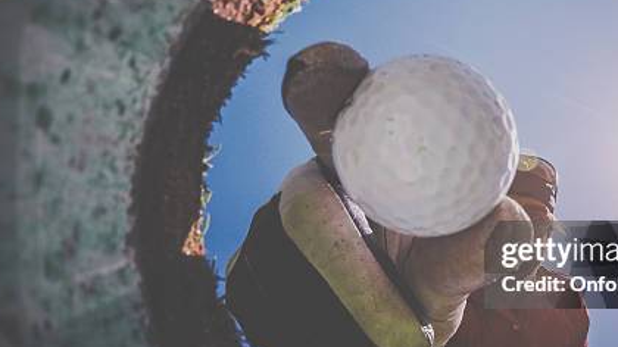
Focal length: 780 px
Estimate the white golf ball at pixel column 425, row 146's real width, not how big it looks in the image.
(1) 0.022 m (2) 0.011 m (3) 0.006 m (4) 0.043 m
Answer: 4
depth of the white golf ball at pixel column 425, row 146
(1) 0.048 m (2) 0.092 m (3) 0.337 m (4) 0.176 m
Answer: 4
